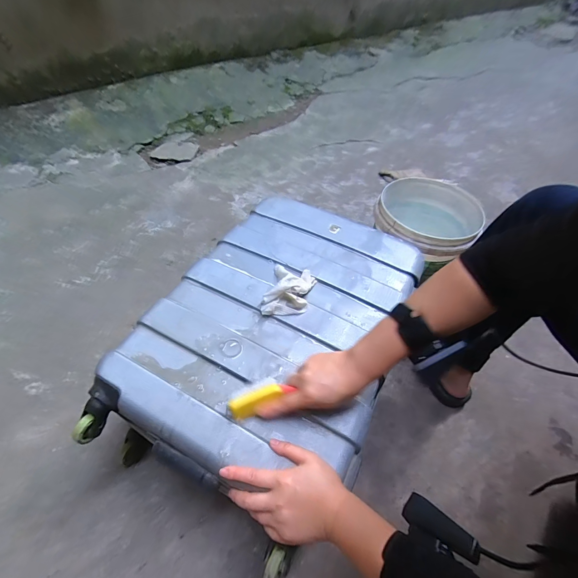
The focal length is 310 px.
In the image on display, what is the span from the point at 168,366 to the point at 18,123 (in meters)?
1.38

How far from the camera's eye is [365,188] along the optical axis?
127.6cm

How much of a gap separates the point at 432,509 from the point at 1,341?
0.99 meters

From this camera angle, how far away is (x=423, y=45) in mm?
2070

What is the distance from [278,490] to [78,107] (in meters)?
1.67

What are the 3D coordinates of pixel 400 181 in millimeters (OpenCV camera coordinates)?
(310, -298, 860)

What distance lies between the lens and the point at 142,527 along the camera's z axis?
0.57 metres

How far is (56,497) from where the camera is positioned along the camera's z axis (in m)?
0.59

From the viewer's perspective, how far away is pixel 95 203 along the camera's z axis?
110.7 cm

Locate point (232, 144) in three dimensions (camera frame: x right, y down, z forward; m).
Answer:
(-0.258, -0.663, 1.424)

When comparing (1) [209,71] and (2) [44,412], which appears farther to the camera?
(1) [209,71]

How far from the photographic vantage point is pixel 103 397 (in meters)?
0.47

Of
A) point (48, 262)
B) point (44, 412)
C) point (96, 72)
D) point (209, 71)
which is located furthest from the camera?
point (209, 71)

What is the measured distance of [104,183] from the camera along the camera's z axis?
3.876 feet

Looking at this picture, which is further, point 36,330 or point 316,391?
point 36,330

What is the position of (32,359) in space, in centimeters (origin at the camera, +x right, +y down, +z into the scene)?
(-62.3, 17.1, 75.0)

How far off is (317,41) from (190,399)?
2.21 meters

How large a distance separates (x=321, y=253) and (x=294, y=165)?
814 mm

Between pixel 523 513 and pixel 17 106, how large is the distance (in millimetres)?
2042

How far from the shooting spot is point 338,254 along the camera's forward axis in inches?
26.05

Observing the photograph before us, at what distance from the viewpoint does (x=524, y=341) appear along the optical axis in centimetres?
84.9

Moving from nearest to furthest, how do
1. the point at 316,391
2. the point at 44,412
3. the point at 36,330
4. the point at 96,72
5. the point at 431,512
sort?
the point at 431,512
the point at 316,391
the point at 44,412
the point at 36,330
the point at 96,72

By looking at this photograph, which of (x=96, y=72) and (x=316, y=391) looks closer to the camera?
(x=316, y=391)
